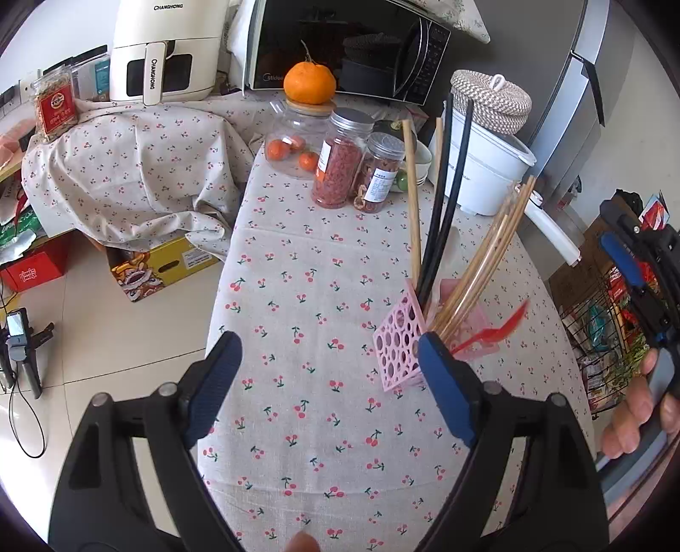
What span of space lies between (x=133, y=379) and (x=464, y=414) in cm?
63.3

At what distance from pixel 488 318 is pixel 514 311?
0.242ft

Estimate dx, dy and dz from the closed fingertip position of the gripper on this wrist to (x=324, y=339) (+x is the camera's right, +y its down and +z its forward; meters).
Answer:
(-0.004, 0.040, 0.136)

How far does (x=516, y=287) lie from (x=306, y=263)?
0.382 meters

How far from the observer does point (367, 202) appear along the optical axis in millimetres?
397

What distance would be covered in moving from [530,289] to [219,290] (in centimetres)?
53.2

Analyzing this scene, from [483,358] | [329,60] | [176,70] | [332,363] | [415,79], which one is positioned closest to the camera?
[332,363]

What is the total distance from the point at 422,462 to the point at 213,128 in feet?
1.901

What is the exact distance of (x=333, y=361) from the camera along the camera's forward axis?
9.97 inches

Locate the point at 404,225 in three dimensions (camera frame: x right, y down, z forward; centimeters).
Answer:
(12.5, -6.8, 41.2)

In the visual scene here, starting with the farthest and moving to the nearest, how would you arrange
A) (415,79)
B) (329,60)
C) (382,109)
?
(382,109) → (415,79) → (329,60)

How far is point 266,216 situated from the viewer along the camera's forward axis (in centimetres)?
35.6

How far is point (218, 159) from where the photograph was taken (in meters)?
0.446

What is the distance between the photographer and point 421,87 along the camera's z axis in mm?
512

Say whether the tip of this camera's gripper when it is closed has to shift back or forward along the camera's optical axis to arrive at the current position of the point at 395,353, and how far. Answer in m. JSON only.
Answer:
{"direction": "forward", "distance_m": 0.094}

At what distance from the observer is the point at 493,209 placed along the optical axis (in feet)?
1.566

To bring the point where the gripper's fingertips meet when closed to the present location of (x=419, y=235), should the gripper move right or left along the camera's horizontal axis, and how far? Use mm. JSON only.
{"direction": "right", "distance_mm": 64}

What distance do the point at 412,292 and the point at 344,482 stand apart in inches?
7.17

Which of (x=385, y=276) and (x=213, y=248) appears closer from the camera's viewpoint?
(x=385, y=276)

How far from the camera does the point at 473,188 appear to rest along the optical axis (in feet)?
1.447

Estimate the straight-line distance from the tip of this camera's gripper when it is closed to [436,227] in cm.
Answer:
9.8

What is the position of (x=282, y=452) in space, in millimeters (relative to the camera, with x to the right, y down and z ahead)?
(-40, 162, 185)

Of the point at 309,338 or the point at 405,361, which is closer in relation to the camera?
the point at 405,361

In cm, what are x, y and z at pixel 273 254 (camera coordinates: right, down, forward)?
(-6.8, -1.6, 31.7)

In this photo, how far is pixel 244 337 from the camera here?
0.811 feet

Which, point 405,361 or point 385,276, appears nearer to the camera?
point 405,361

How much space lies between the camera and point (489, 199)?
1.482 ft
